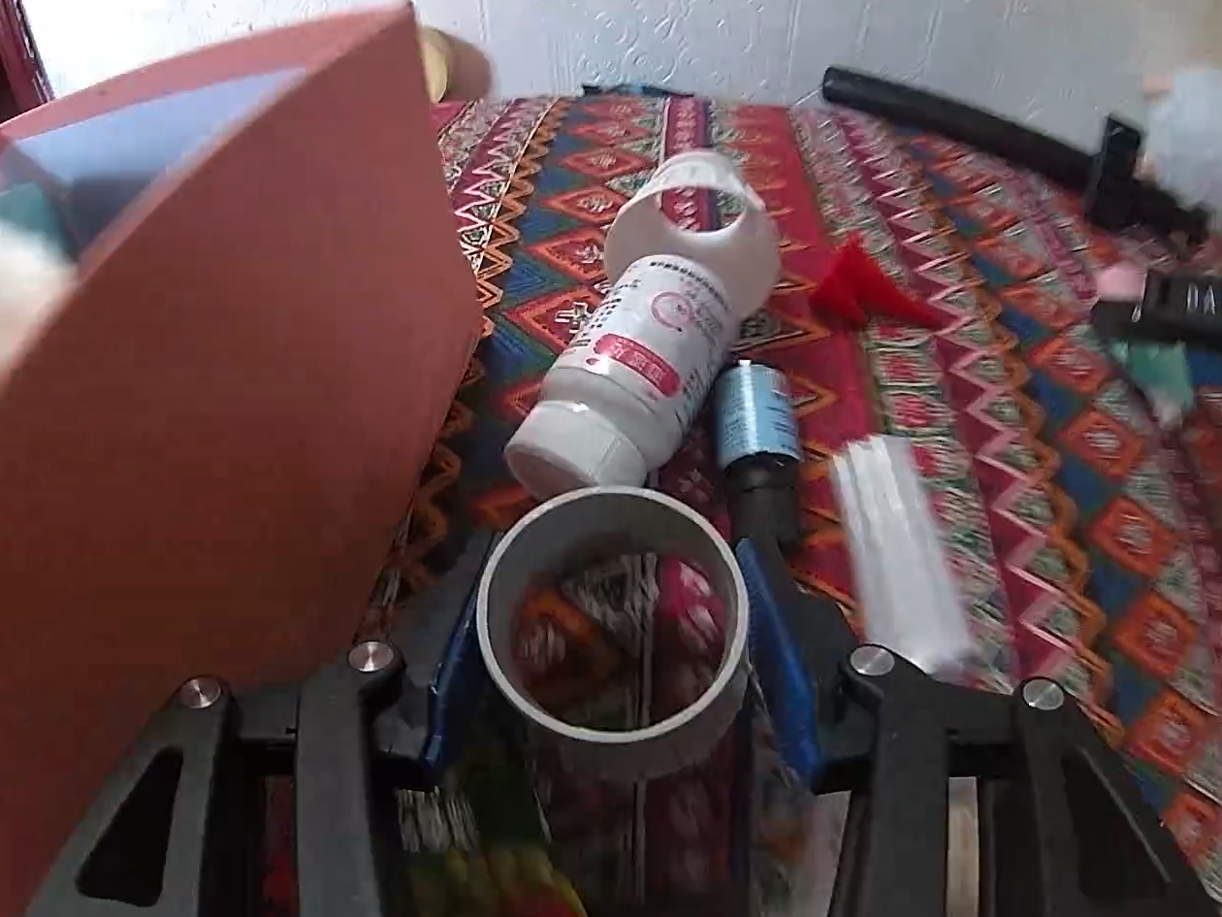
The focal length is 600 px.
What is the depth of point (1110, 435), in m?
0.16
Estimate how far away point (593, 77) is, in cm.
42.5
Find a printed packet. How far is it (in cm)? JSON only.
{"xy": [500, 888], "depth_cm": 9.5}
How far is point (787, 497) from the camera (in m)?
0.15
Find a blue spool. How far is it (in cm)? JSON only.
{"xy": [753, 417], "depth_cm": 15.9}
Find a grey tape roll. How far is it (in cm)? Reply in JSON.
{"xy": [612, 631], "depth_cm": 13.5}
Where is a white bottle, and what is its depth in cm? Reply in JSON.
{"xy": [636, 354], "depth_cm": 15.3}
